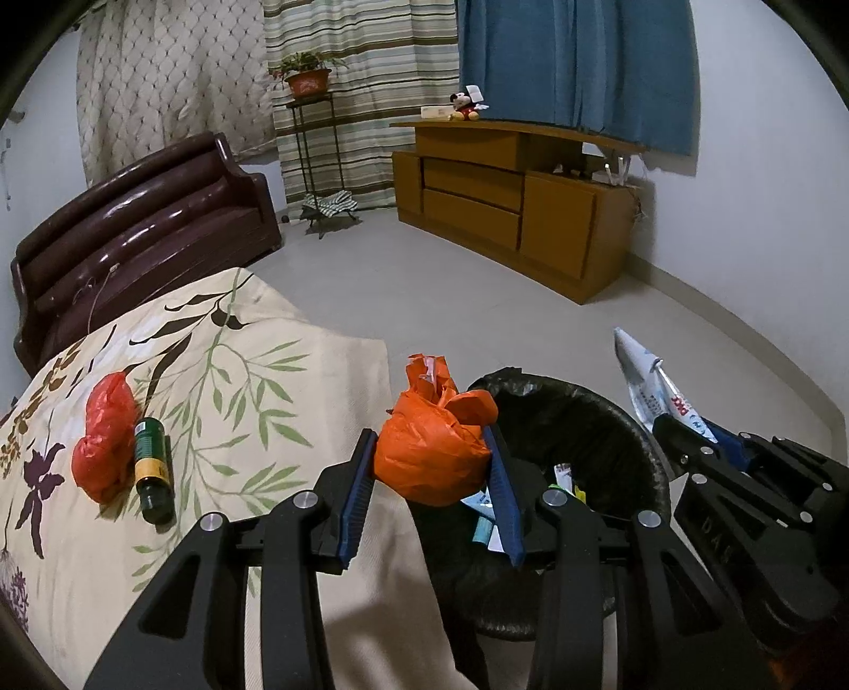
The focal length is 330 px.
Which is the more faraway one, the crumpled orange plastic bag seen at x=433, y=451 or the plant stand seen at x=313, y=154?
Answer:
The plant stand.
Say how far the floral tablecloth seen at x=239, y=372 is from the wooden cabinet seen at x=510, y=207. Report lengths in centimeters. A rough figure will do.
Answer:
134 centimeters.
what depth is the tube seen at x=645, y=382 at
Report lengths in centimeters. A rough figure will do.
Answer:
15 centimeters.
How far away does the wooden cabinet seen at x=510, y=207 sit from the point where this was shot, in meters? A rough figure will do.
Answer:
1.27 meters.
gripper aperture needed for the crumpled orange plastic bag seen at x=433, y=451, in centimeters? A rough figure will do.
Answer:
3 centimeters.
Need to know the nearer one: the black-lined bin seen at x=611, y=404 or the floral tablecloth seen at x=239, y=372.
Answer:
The floral tablecloth.
